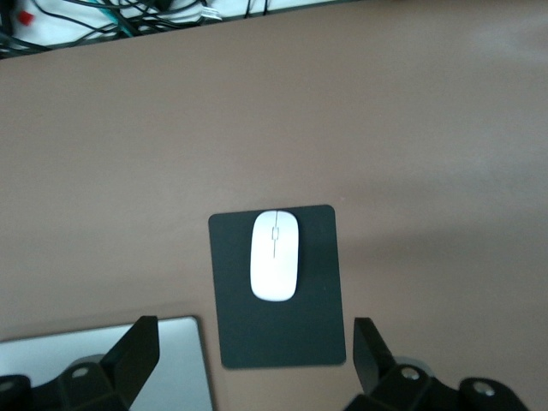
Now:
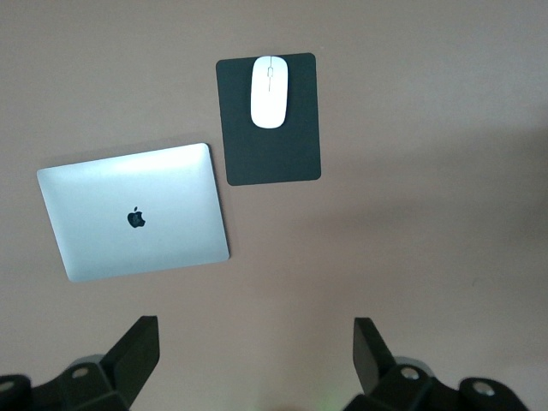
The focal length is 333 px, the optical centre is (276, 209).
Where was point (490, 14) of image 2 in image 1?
out of view
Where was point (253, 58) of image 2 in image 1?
[255, 213]
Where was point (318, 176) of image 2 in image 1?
[343, 361]
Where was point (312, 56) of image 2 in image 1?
[331, 208]
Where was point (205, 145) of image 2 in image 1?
[192, 318]
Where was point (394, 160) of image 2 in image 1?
[447, 342]
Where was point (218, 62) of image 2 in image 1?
[212, 216]
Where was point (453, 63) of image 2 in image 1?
[521, 215]
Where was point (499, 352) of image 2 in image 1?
out of view
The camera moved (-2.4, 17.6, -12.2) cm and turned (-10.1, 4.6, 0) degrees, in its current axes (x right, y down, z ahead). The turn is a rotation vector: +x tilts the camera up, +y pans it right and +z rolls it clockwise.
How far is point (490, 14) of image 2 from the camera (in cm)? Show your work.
Match in image 1: out of view, so can't triangulate
Estimated depth ~ 53.6 cm
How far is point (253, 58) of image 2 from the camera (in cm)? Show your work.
Match in image 1: (255, 213)
Lens distortion: small
Without the rotation = (255, 213) rotated by (10.1, -4.6, 0) degrees = (227, 154)
Parallax in y = 154 - 58 = 96 px
Pixels from centre = 154 - 209 = -55 px
Depth = (focal length * move down - pixels from centre * move ahead) / parallax = (333 * 17.6 - (-55) * (-12.2)) / 96 = (5860.8 - 671) / 96 = 5189.8 / 96 = 54.1 cm
